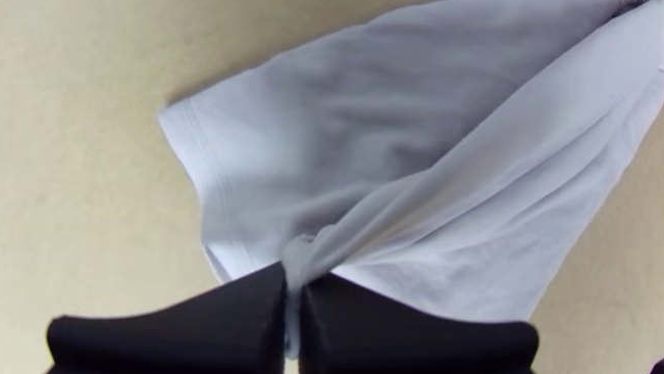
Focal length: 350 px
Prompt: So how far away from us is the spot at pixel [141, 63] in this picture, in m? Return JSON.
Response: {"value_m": 0.177}

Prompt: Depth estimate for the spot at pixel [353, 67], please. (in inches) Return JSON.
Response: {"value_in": 7.5}

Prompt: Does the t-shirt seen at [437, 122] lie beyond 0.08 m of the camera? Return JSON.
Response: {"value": true}

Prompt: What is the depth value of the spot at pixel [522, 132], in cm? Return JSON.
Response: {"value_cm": 19.0}

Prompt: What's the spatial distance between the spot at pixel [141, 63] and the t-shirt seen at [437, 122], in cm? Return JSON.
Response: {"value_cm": 17.4}

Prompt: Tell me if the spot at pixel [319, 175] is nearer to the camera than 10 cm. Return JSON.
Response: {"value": false}

